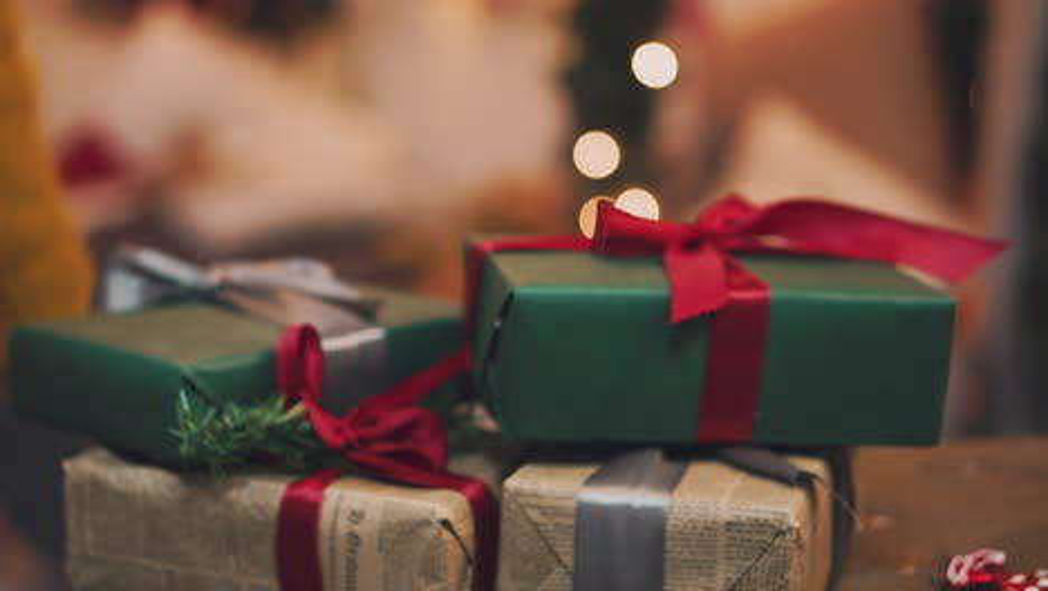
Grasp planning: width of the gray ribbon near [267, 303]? 3.0 centimetres
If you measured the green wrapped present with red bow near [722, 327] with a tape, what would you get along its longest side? 21.3 centimetres
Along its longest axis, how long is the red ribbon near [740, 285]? 25.1 centimetres
